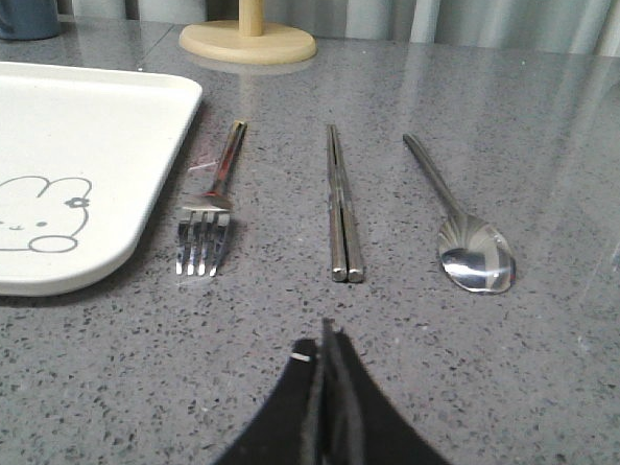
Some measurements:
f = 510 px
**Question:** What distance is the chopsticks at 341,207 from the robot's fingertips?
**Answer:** approx. 16.8 cm

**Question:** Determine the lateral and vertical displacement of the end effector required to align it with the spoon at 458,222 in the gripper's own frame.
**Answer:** right by 7.4 cm, down by 2.1 cm

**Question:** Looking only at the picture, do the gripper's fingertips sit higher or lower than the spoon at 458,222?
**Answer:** lower

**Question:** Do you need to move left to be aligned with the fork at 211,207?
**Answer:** yes

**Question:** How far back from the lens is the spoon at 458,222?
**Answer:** approx. 28.1 cm

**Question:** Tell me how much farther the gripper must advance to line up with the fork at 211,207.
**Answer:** approx. 14.0 cm

